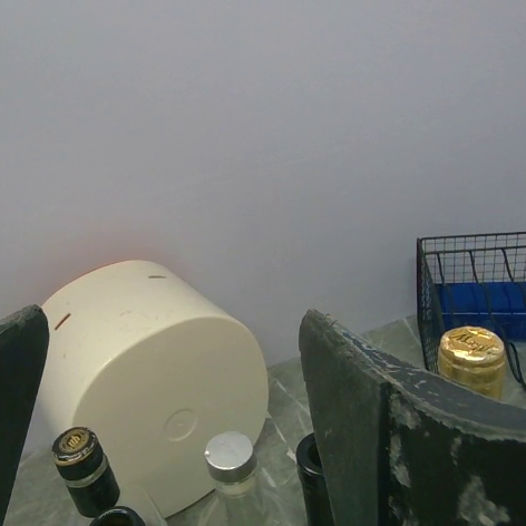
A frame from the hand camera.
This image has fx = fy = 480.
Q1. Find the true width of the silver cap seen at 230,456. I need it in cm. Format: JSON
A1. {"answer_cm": 3.0}

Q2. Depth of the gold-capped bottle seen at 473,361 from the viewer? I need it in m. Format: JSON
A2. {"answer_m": 0.225}

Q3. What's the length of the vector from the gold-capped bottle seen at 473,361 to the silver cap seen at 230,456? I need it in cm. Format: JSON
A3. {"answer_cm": 16.1}

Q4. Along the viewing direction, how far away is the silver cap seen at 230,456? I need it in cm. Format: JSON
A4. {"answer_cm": 31.4}

